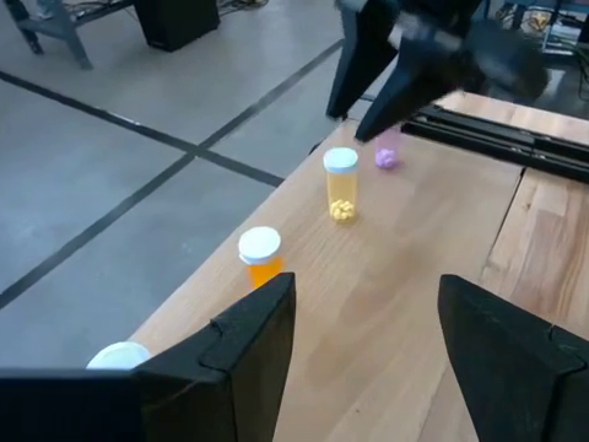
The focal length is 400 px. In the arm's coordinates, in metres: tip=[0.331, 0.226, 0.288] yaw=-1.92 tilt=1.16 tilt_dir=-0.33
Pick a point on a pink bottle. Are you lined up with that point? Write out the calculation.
Pink bottle: pixel (387, 154)
Where the gripper would land if it went straight down: below the picture
Gap right in the picture: about 0.030 m
Gap up in the picture: about 0.264 m
Picture right, in the arm's axes = (cos(yaw), sin(yaw)) = (cos(-1.92), sin(-1.92)) = (-0.342, -0.940)
Picture up, in the arm's axes = (-sin(yaw), cos(yaw)) = (0.940, -0.342)
Move = gap right * picture right + gap up * picture up = 0.030 * (-0.342, -0.940) + 0.264 * (0.940, -0.342) = (0.238, -0.118) m
Goal = tip + move = (0.331, 0.226) + (0.238, -0.118) = (0.569, 0.108) m
Length of the move = sqrt(0.238^2 + (-0.118)^2) = 0.266 m
Lined up (within 0.02 m)? 0.266 >= 0.02, so no
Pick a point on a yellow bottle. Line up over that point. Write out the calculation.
Yellow bottle: pixel (260, 240)
Where the gripper would land if it went straight down: below the picture
Gap right in the picture: about -0.063 m
Gap up in the picture: about 0.107 m
Picture right, in the arm's axes = (cos(yaw), sin(yaw)) = (cos(-1.92), sin(-1.92)) = (-0.342, -0.940)
Picture up, in the arm's axes = (-sin(yaw), cos(yaw)) = (0.940, -0.342)
Move = gap right * picture right + gap up * picture up = -0.063 * (-0.342, -0.940) + 0.107 * (0.940, -0.342) = (0.122, 0.023) m
Goal = tip + move = (0.331, 0.226) + (0.122, 0.023) = (0.453, 0.249) m
Length of the move = sqrt(0.122^2 + 0.023^2) = 0.124 m
Lined up before moving (within 0.02 m)? 0.124 >= 0.02, so no
